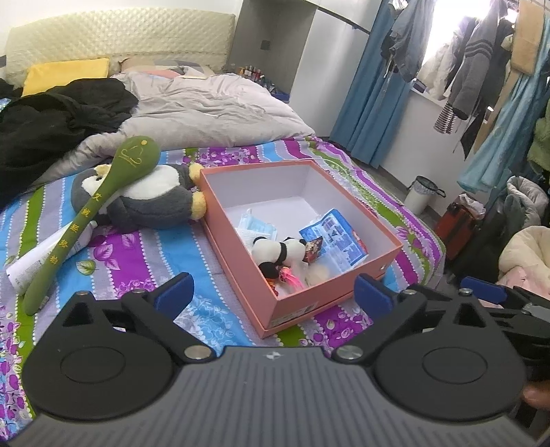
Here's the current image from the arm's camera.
[request] Answer this for the image: the blue packet at column 335, row 239 closer to the camera than the grey duvet at column 213, row 107? Return a boolean.
[reply] true
[request] I'm trying to figure out if pixel column 112, row 61 or the small panda plush at column 278, row 249 is closer to the camera. Which?
[reply] small panda plush at column 278, row 249
[request] Camera-to-long green plush stick at column 86, row 213 range (inches)? Leave out the unit.
[reply] 15.2
[request] Work out whether the grey penguin plush at column 151, row 201 or pixel column 325, row 42 is the more distant one.
[reply] pixel column 325, row 42
[request] What's the depth of the bin at column 421, row 194 in this frame (inches)? Leave out the unit.
[reply] 76.3
[request] The bin at column 421, row 194 is how far from the small panda plush at column 278, row 249 (inches)? Leave out the unit.
[reply] 75.9
[request] What's the depth to pixel column 314, row 202 (inches)? Leave out the unit.
[reply] 27.4
[request] Find out if pixel column 388, row 344 is farther than 4.7 in from the camera
Return a boolean.
[reply] false
